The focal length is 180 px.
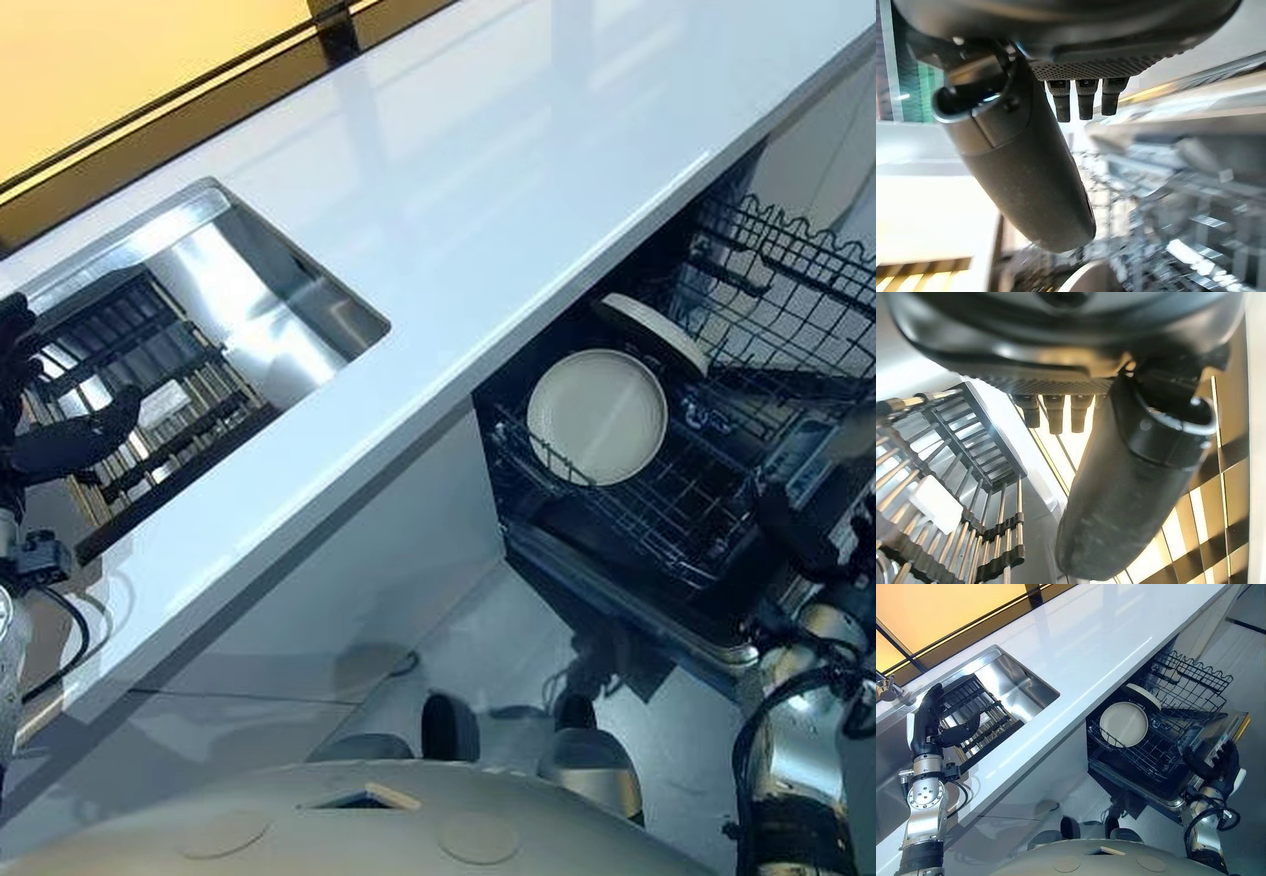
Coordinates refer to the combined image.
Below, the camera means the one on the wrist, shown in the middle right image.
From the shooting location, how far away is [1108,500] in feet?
0.214

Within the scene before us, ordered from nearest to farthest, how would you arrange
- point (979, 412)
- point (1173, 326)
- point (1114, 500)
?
point (1173, 326)
point (1114, 500)
point (979, 412)

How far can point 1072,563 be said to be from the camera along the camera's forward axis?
86 millimetres

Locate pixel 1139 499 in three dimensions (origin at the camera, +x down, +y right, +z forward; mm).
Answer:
(18, 20, 61)

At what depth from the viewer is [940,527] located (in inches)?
7.96

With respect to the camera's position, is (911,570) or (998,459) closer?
(911,570)

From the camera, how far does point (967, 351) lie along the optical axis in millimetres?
52

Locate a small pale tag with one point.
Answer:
(935, 503)

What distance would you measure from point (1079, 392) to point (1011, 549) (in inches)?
9.07

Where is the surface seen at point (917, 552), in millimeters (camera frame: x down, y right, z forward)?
(95, -142, 161)

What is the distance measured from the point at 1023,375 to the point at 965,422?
340 millimetres

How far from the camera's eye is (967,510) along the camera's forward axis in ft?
0.868

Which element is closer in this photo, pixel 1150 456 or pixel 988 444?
pixel 1150 456

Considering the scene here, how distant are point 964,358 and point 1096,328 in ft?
0.131

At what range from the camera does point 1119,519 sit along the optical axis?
67 mm

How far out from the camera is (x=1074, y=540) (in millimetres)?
81

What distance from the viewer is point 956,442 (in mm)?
337
